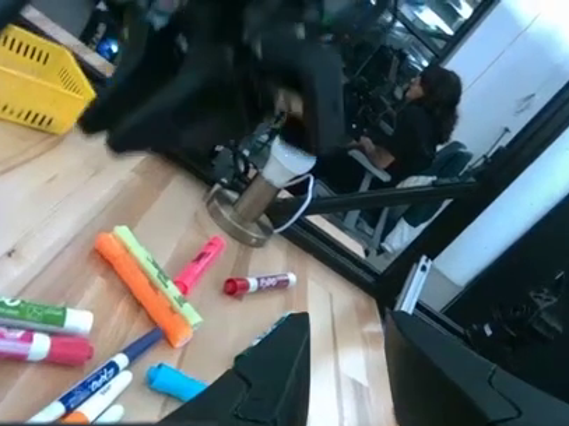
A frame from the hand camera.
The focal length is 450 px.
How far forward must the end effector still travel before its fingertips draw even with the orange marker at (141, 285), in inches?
around 9.8 inches

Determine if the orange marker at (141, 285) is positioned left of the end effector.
yes

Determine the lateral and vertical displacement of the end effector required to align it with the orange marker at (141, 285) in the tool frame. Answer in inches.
6.0 inches to the left, then 3.8 inches down

